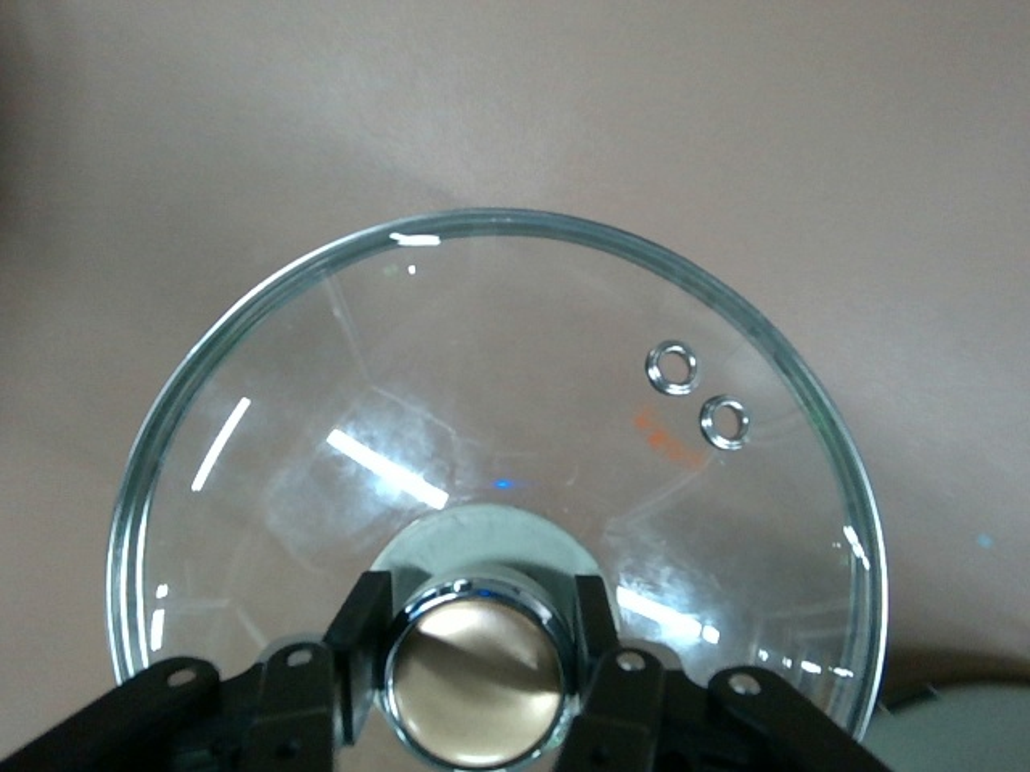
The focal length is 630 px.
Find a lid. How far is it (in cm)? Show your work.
Location: (327, 430)
Opposite edges: (140, 432), (868, 484)
Size in the image = √((868 − 140)² + (484 − 432)²) = 730 px
Real size ≈ 22.2 cm
Depth = focal length × real size / size in the image = 630 × 22.2 / 730 = 19.2 cm
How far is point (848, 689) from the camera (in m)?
0.190
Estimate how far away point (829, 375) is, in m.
0.363
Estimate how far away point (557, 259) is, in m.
0.277
